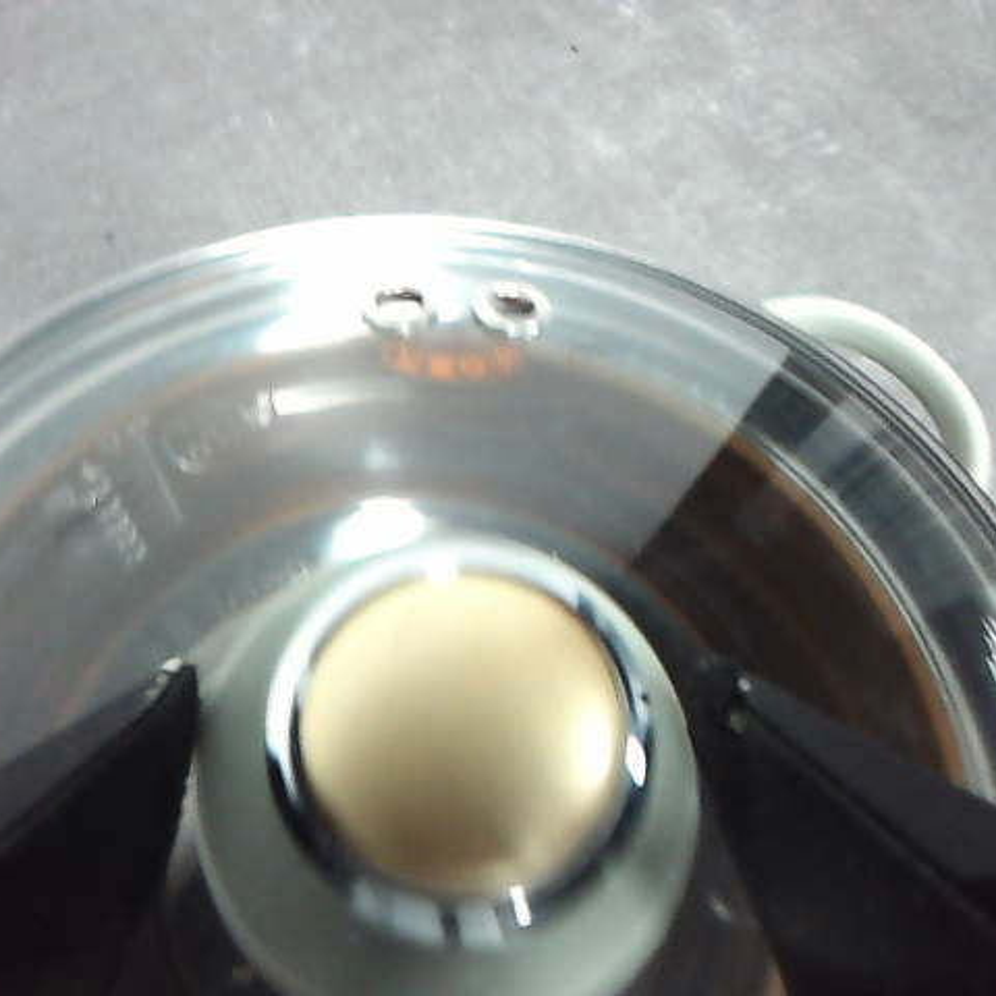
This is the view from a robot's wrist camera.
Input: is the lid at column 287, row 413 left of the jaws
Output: yes
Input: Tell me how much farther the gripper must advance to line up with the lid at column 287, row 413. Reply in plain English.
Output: Around 83 millimeters to go.
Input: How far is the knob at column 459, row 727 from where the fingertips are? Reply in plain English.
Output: My estimate: 21 millimeters.
